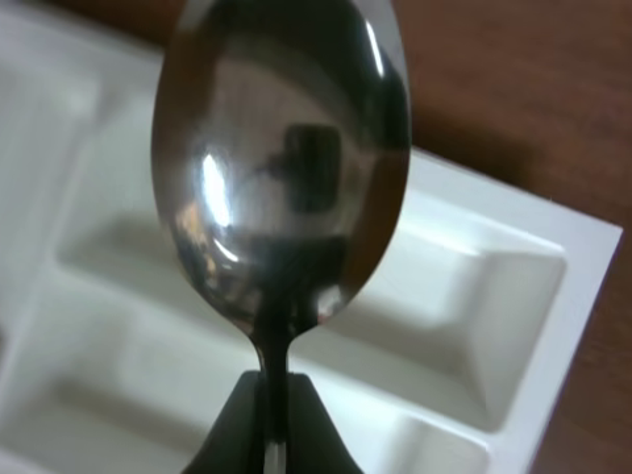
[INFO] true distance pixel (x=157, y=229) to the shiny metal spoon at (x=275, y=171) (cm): 20.1
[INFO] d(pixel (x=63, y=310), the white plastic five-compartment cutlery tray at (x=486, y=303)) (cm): 24.0
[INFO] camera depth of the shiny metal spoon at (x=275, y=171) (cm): 7.4
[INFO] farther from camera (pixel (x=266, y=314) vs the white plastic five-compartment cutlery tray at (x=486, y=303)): white plastic five-compartment cutlery tray at (x=486, y=303)
